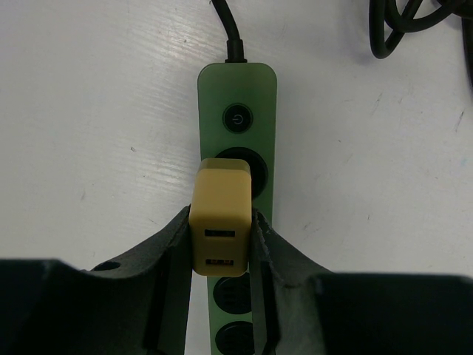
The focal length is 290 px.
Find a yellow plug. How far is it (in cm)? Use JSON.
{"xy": [220, 207], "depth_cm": 12.4}
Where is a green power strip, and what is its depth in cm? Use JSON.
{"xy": [237, 92], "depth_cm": 16.3}
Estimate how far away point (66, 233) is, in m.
0.218
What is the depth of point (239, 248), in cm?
12.8
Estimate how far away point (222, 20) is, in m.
0.164
